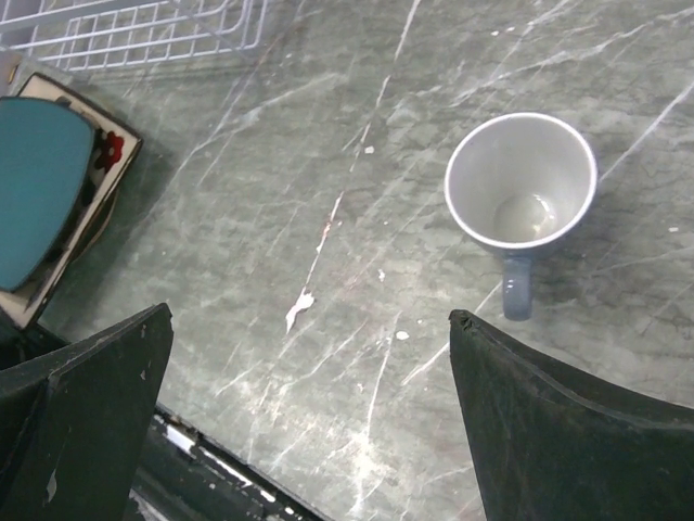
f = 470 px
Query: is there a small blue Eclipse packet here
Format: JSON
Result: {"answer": false}
Query: Give the pixel coordinates of a grey mug. Format: JSON
Result: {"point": [521, 179]}
Query: Is the surface at (88, 250) farther from the camera than the surface at (55, 380)? Format: JSON
Result: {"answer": true}
